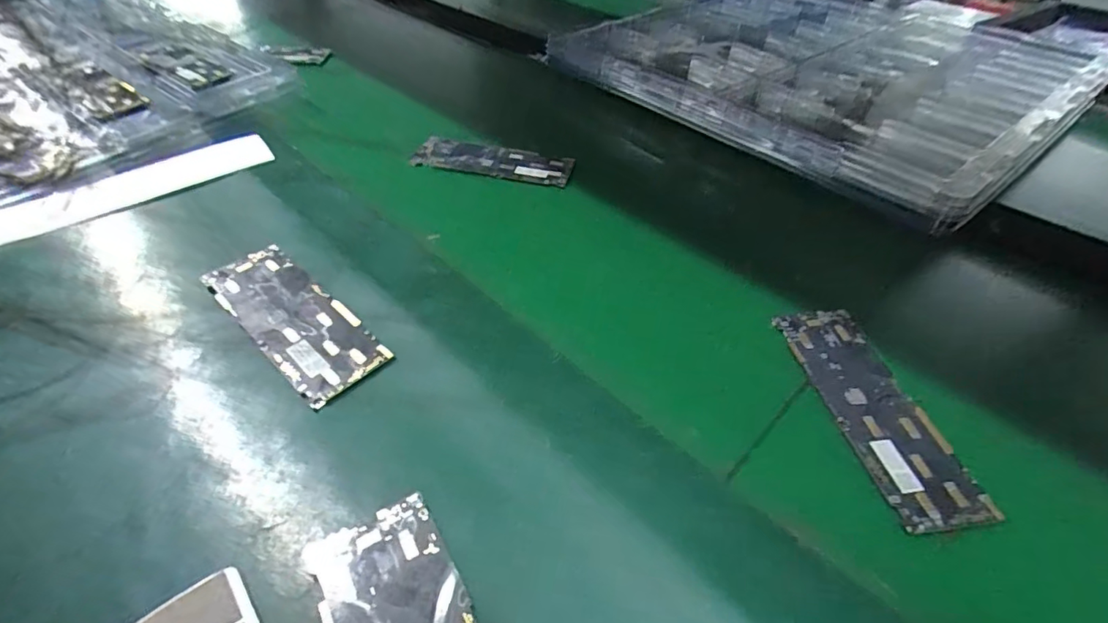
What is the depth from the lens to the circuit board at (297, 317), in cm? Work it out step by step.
Edges: (241, 258), (354, 385)
Physical span parallel to the image plane ~ 9.1 cm
Span in pixels = sqrt((354 - 241)**2 + (385 - 258)**2) = 170 px
Focal length ~ 520 px
Distance from the camera = focal length * physical span / span in pixels = 520 * 9.1 / 170 = 27.8 cm
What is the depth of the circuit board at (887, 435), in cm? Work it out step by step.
Edges: (795, 313), (960, 529)
Physical span parallel to the image plane ~ 13.3 cm
Span in pixels = sqrt((960 - 795)**2 + (529 - 313)**2) = 272 px
Distance from the camera = focal length * physical span / span in pixels = 520 * 13.3 / 272 = 25.4 cm
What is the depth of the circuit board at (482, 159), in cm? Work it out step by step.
Edges: (417, 149), (571, 173)
Physical span parallel to the image plane ~ 12.7 cm
Span in pixels = sqrt((571 - 417)**2 + (173 - 149)**2) = 156 px
Distance from the camera = focal length * physical span / span in pixels = 520 * 12.7 / 156 = 42.3 cm
